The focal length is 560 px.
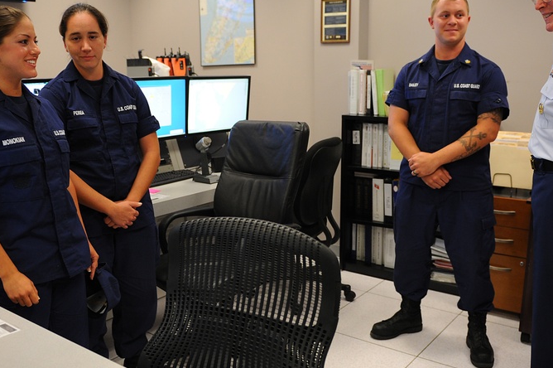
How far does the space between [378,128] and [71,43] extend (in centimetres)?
209

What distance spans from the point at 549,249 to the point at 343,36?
2.46 metres

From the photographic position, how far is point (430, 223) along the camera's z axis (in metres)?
2.74

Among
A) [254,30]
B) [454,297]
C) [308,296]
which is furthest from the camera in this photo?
[254,30]

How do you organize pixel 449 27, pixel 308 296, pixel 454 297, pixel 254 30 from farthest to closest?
pixel 254 30
pixel 454 297
pixel 449 27
pixel 308 296

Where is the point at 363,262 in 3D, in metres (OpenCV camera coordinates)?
(0.61, 0.55, 3.90)

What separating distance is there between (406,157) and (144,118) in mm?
1255

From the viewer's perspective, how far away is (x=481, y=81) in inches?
103

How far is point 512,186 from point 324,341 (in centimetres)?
221

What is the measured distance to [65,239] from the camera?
1761 mm

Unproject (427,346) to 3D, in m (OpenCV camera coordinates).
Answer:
(0.76, 0.82, 2.80)

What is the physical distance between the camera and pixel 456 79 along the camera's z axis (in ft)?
8.63

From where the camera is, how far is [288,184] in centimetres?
283

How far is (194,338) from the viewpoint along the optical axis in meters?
1.38

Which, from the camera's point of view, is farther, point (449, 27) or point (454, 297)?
point (454, 297)

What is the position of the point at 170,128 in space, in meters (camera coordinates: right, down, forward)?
(-0.64, -0.33, 3.35)

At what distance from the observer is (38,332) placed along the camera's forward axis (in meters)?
1.36

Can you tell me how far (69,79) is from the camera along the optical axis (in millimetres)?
2180

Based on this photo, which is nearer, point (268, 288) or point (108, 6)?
point (268, 288)

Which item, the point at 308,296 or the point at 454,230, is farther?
the point at 454,230

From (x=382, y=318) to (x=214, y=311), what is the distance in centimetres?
198

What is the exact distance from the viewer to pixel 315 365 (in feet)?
4.08

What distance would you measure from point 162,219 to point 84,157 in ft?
2.37
